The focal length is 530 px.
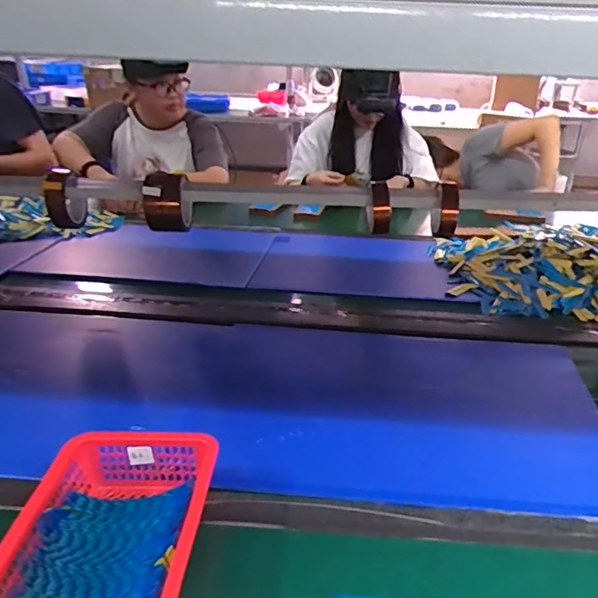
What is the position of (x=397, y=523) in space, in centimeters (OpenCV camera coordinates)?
(10.1, 23.1, 51.0)

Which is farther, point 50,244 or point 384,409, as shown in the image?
point 50,244

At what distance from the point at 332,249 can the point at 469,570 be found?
908 millimetres

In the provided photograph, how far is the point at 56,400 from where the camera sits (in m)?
0.733

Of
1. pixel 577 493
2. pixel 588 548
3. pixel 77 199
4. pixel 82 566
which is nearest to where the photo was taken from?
pixel 82 566

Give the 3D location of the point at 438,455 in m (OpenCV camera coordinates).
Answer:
(0.173, 0.193, 0.619)

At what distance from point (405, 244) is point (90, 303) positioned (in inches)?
29.86

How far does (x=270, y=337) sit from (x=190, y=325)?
12.6 centimetres

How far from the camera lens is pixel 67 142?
54.07 inches

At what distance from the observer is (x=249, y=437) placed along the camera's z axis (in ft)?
2.076

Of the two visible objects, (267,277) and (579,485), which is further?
(267,277)

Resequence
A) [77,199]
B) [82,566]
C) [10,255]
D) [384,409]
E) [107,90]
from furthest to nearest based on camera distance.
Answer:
[107,90], [10,255], [77,199], [384,409], [82,566]

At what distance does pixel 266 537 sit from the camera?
504mm

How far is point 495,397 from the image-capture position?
0.712 meters

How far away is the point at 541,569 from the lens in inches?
17.80

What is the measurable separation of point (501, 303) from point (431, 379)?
308 mm

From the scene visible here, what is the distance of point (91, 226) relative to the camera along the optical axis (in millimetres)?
1173

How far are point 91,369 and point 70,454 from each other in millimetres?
248

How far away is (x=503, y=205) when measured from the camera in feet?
4.711

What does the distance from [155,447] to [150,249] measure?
2.197 ft

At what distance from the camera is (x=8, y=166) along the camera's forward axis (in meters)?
1.398

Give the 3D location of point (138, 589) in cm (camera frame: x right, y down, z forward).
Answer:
(-12.3, 22.5, 39.7)

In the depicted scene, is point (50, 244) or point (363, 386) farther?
point (50, 244)
